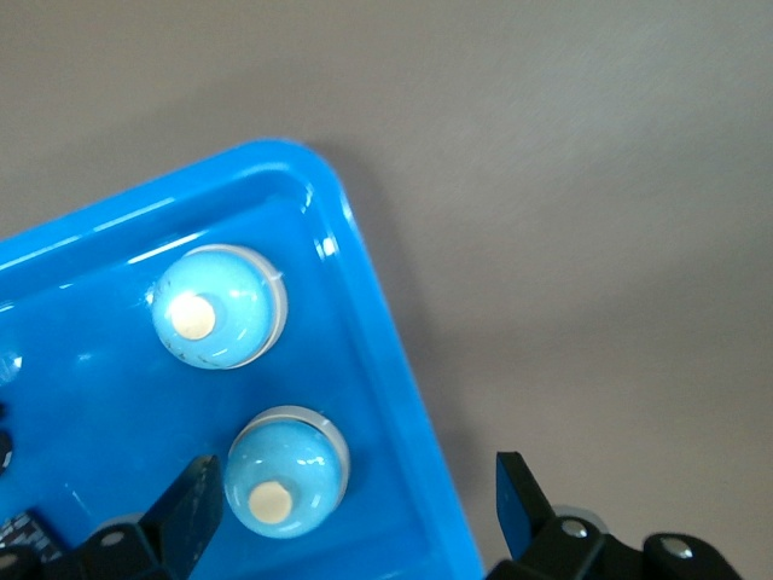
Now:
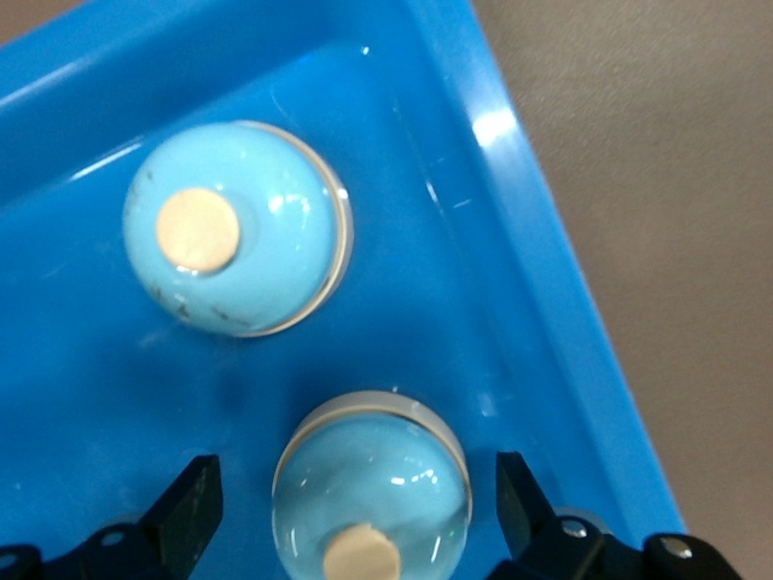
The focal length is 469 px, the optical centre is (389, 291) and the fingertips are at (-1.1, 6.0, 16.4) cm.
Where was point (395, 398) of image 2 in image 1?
[304, 411]
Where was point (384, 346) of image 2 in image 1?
[302, 378]
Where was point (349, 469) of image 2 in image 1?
[272, 450]
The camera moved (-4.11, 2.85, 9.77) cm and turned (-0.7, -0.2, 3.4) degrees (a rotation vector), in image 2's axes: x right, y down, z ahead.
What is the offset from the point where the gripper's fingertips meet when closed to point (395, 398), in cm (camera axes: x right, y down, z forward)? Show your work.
Same point in image 1: (304, 411)
Lens distortion: small
Without the rotation = (304, 411) rotated by (0.7, 0.2, -3.4) degrees = (313, 410)
Shift in x = 313 − 395 = -82 px
Pixels from centre = 313 − 389 = -76 px
Depth = (focal length × move right − pixels from centre × move ahead) / shift = (469 × (-4.11) − (-76) × 9.77) / (-82) = (-1927.59 − (-742.52)) / (-82) = -1185.07 / (-82) = 14.5 cm
Right of the camera = (x − centre x) × depth / focal length = (395 − 389) × 14.5 / 469 = 0.2 cm
Down from the camera = (y − centre y) × depth / focal length = (398 − 291) × 14.5 / 469 = 3.3 cm
From the fingertips = (right, down, depth) − fingertips = (0.2, 3.3, 14.5) − (-1.1, 6.0, 16.4) = (1.3, -2.7, -1.9) cm
Between the fingers? no
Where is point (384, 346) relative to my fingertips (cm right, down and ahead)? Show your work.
Same point in image 1: (302, 378)
Lens distortion: small
Without the rotation = (302, 378) rotated by (0.7, 0.2, -3.4) degrees = (309, 377)
Shift in x = 309 − 384 = -75 px
Pixels from centre = 309 − 389 = -80 px
Depth = (focal length × move right − pixels from centre × move ahead) / shift = (469 × (-4.11) − (-80) × 9.77) / (-75) = (-1927.59 − (-781.6)) / (-75) = -1145.99 / (-75) = 15.3 cm
Right of the camera = (x − centre x) × depth / focal length = (384 − 389) × 15.3 / 469 = -0.2 cm
Down from the camera = (y − centre y) × depth / focal length = (346 − 291) × 15.3 / 469 = 1.8 cm
From the fingertips = (right, down, depth) − fingertips = (-0.2, 1.8, 15.3) − (-1.1, 6.0, 16.4) = (0.9, -4.2, -1.1) cm
Between the fingers? no
